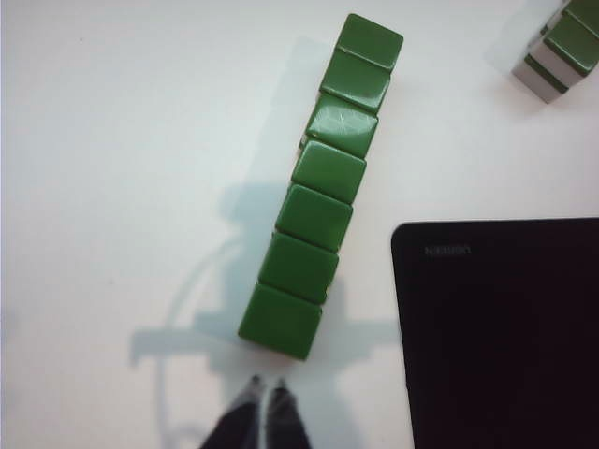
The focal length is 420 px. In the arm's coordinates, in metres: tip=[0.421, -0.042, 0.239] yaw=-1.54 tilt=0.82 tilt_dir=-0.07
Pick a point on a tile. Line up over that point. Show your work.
Tile: pixel (279, 322)
Where the gripper would land: (256, 371)
Gap right in the picture: about 0.011 m
Gap up in the picture: about 0.030 m
Picture right, in the arm's axes = (cos(yaw), sin(yaw)) = (cos(-1.54), sin(-1.54)) = (0.031, -1.000)
Picture up, in the arm's axes = (-sin(yaw), cos(yaw)) = (1.000, 0.031)
Move = gap right * picture right + gap up * picture up = 0.011 * (0.031, -1.000) + 0.030 * (1.000, 0.031) = (0.030, -0.010) m
New position = tip + move = (0.421, -0.042) + (0.030, -0.010) = (0.451, -0.052) m
Distance to move = sqrt(0.030^2 + (-0.010)^2) = 0.032 m
Lined up to begin with (within 0.02 m)? 0.032 >= 0.02, so no
